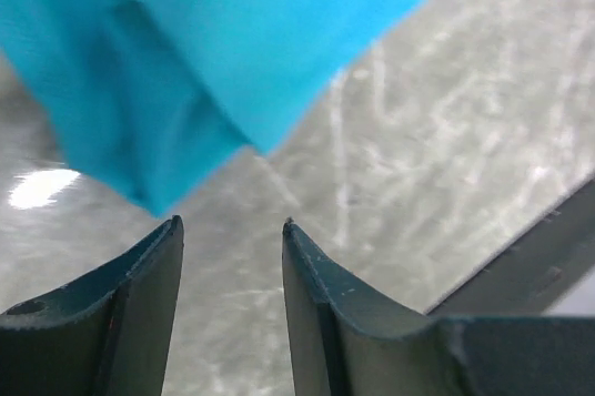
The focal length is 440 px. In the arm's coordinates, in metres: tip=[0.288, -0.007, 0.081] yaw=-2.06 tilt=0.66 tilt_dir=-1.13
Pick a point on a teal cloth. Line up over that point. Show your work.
Teal cloth: pixel (175, 38)
Spot straight below the gripper: (184, 177)
Gap right in the image ≈ -0.004 m
Gap up in the image ≈ 0.061 m
Image right, in the arm's axes = (cos(yaw), sin(yaw)) = (cos(-2.06), sin(-2.06)) = (-0.470, -0.883)
Image up, in the arm's axes = (-sin(yaw), cos(yaw)) = (0.883, -0.470)
Move = gap right * image right + gap up * image up = -0.004 * (-0.470, -0.883) + 0.061 * (0.883, -0.470) = (0.056, -0.025) m
Target = tip + move = (0.288, -0.007) + (0.056, -0.025) = (0.344, -0.032) m
Distance to move = sqrt(0.056^2 + (-0.025)^2) = 0.061 m
Lined up before the move (within 0.02 m)? 0.061 >= 0.02, so no
